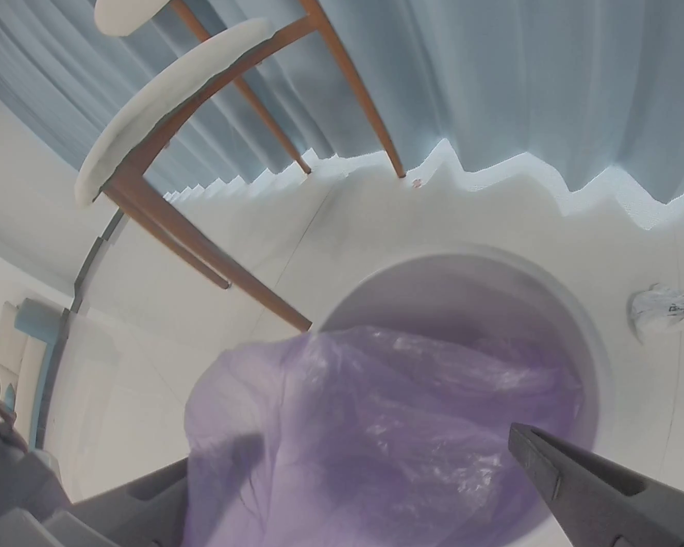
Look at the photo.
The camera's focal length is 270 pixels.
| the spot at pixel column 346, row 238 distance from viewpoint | 61 cm |
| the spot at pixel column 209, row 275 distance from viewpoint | 71 cm |
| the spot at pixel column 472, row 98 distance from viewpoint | 38 cm |
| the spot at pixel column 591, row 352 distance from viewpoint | 11 cm |
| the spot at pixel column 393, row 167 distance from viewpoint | 66 cm |
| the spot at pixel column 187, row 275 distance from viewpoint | 89 cm |
